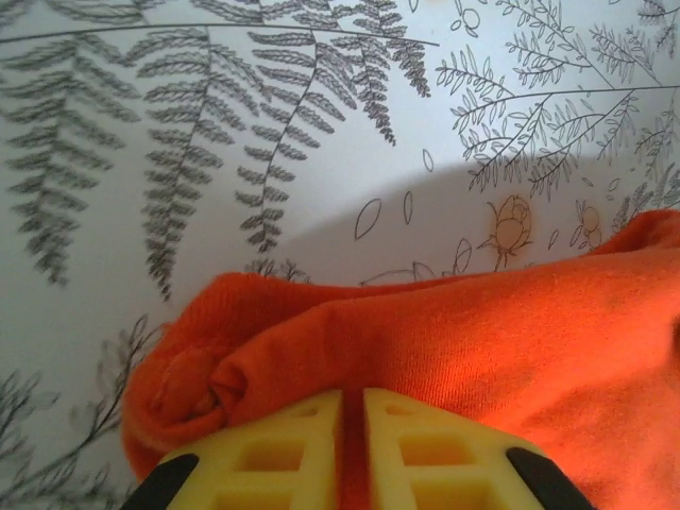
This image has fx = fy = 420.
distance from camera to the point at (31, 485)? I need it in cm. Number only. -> 7.1
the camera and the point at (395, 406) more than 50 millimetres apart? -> yes
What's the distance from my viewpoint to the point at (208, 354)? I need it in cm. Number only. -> 8.1
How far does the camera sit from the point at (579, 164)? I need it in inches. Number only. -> 6.0
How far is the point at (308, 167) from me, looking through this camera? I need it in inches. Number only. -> 3.8
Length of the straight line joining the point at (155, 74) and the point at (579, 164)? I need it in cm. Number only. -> 14.4
